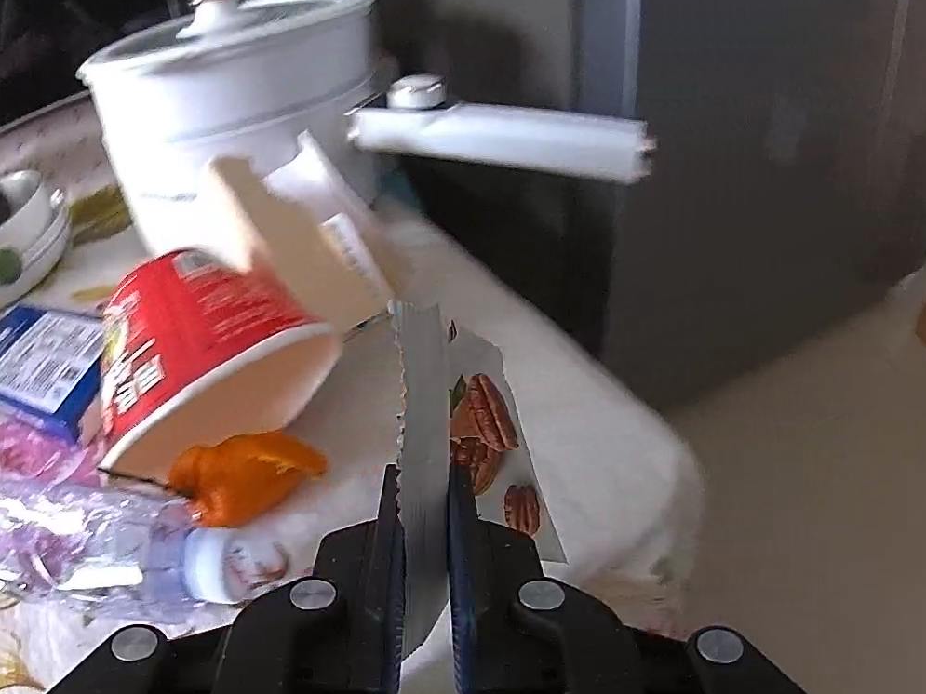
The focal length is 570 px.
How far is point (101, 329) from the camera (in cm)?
34.4
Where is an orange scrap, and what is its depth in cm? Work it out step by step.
Location: (245, 472)
Edges: (228, 438), (268, 512)
Size in the image = sqrt((268 - 228)^2 + (512 - 438)^2) = 84 px
Real size: about 3.9 cm
Distance = focal length * real size / size in the image = 570 * 3.9 / 84 = 26.5 cm
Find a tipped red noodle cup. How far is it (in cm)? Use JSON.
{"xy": [198, 369], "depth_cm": 24.2}
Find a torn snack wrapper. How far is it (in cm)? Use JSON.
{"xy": [426, 388], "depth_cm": 11.9}
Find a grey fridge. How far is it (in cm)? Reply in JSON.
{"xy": [757, 62], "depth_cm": 36.4}
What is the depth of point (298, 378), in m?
0.27
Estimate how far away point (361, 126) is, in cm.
38.2
